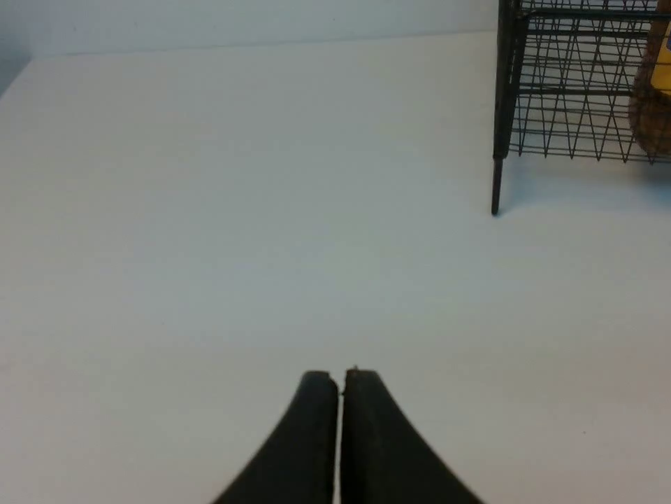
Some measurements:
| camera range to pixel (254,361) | 30.2 cm. |
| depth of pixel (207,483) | 25.7 cm. |
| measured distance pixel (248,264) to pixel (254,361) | 6.8 cm. |
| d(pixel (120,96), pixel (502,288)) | 34.0 cm. |
